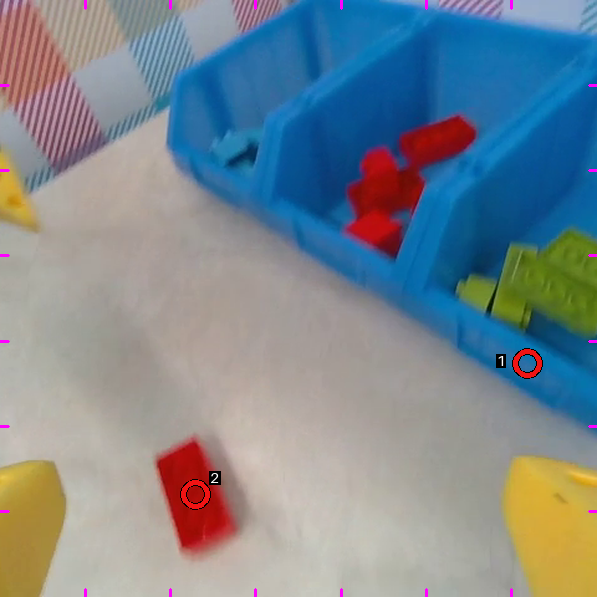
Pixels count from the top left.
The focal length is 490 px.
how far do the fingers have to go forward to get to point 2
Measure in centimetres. Something like 15.1cm.
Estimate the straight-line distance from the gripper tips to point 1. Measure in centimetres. Estimated at 23.6cm.
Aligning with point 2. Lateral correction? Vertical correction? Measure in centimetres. 5.1cm to the left and 17.0cm down in the gripper's frame.
